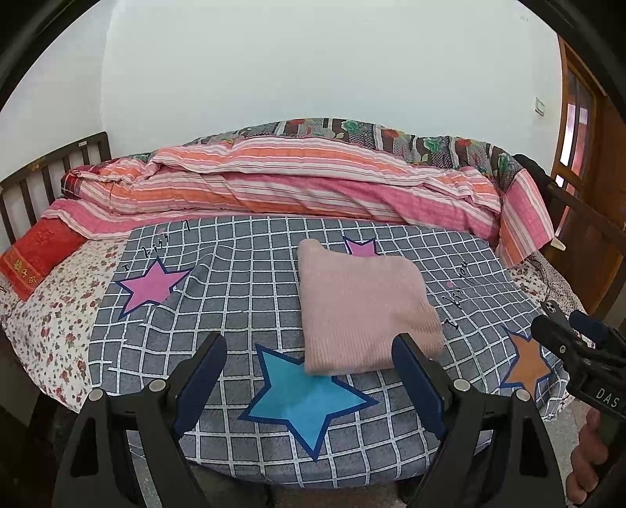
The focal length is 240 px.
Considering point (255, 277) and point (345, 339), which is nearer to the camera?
point (345, 339)

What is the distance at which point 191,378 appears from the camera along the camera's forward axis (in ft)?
0.232

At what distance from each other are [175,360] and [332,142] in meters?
0.633

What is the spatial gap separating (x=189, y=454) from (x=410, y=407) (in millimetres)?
294

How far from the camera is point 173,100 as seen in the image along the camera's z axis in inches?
26.41

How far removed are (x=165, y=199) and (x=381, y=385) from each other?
694mm

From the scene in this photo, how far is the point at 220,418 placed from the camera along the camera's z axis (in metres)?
0.247

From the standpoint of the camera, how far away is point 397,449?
231mm

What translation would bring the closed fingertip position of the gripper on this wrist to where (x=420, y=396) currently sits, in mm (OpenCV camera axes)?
(43, 13, -54)

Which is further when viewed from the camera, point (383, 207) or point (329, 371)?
point (383, 207)

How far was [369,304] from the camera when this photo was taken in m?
0.341

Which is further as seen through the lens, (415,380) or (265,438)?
(265,438)

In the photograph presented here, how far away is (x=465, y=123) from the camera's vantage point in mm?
629

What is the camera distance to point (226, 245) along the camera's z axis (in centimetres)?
51.7

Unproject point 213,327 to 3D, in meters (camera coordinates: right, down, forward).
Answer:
(-0.144, 0.084, 0.333)

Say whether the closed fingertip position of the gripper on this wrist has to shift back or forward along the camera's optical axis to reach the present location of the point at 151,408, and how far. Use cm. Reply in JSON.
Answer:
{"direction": "back", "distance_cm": 7.7}

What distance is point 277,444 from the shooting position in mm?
236

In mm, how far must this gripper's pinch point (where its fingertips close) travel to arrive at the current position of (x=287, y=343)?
208

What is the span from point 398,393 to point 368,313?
0.395 feet

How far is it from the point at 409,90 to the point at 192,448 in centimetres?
103.9

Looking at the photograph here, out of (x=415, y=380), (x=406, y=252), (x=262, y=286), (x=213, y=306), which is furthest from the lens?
(x=406, y=252)

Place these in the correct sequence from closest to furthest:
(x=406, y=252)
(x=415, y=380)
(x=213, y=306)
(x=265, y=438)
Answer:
(x=415, y=380)
(x=265, y=438)
(x=213, y=306)
(x=406, y=252)

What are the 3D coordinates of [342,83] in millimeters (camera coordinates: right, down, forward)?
(109, -614, 602)

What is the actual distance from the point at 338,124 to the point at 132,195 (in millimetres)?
681

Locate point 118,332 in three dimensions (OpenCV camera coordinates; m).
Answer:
(-0.316, 0.101, 0.295)

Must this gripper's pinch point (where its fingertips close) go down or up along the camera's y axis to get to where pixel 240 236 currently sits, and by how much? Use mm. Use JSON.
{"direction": "up", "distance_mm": 116}

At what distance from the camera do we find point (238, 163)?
21.61 inches
